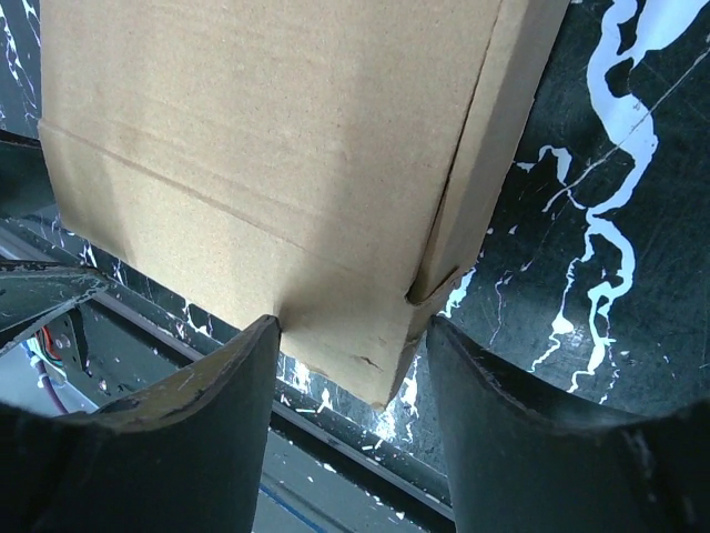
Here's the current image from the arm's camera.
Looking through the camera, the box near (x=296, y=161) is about five inches away.
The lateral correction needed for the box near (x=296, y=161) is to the left.
